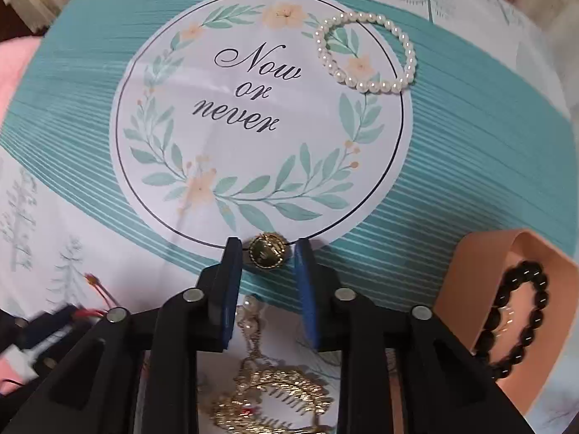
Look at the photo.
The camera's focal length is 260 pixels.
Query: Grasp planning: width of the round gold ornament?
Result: Around 1.9 centimeters.
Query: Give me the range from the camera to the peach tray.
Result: Around 9.2 centimeters.
